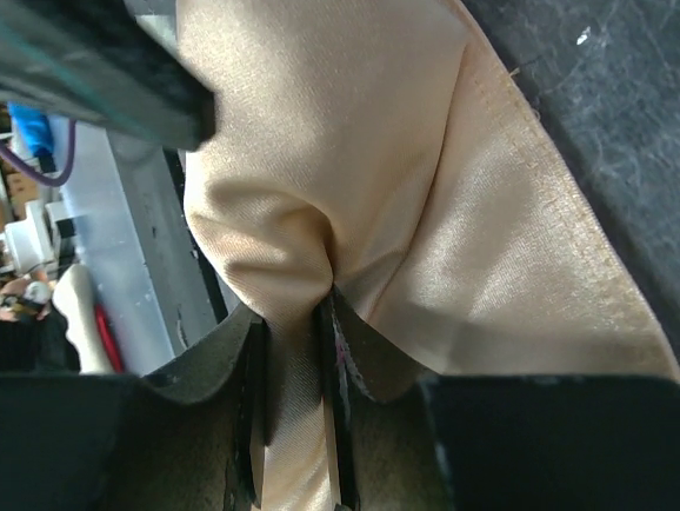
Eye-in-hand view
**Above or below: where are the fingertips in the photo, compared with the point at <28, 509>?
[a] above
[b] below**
[a]

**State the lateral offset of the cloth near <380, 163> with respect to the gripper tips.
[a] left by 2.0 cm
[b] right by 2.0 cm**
[b]

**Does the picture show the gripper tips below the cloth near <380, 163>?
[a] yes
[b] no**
[a]

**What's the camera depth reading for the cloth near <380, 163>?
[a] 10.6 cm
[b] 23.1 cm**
[a]

